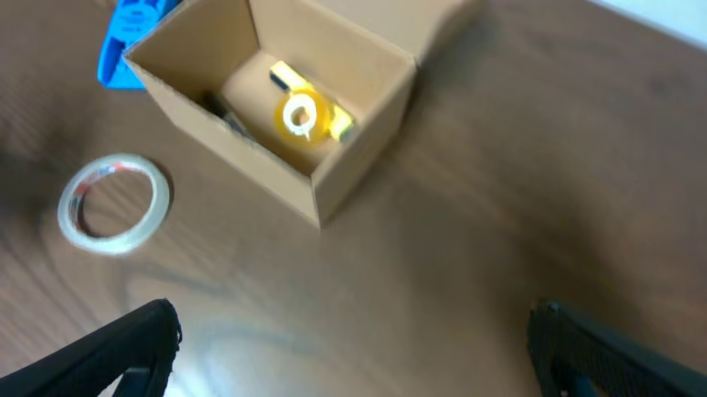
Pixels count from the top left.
Operator: If you slide a card upward over the picture from the bottom, which of the tape roll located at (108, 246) or the blue eraser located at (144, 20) disappears later?
Robot: the blue eraser
Operator: If each object's y is its pixel distance from the top edge of the image, which is nearer zero, the blue eraser or the tape roll?
Robot: the blue eraser
Operator: Suppose a toy car drives from the tape roll straight to the photo's left side. Does it have to cross the middle of the photo?
Robot: no
